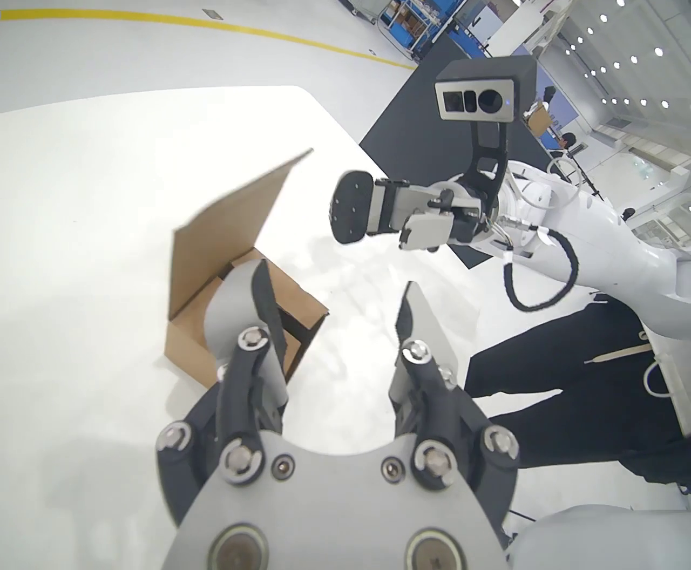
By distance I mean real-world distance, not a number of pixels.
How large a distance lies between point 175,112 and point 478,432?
442 millimetres

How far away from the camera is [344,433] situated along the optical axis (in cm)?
26.0

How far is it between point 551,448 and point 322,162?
849 millimetres

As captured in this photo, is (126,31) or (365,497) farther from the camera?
(126,31)

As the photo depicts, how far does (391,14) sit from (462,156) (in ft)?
24.186

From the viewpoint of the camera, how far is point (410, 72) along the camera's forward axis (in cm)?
453.4

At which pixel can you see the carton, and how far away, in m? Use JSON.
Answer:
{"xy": [216, 254], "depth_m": 0.137}

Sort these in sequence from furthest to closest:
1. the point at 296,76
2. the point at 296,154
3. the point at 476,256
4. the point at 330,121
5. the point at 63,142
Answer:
the point at 296,76 → the point at 476,256 → the point at 330,121 → the point at 296,154 → the point at 63,142

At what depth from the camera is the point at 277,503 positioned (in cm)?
5.3

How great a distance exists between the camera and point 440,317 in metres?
0.441

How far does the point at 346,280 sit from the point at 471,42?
823.3 cm

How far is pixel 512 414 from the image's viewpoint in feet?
2.447

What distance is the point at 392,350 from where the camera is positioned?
0.348 meters

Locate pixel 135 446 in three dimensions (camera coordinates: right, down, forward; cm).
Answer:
(-14.3, 11.2, 17.3)

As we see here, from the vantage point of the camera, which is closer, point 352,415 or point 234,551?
point 234,551

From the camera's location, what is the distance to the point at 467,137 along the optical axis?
2.942ft

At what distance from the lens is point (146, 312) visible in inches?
8.39

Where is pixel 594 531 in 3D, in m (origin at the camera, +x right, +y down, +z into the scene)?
(0.276, 0.260, 0.232)
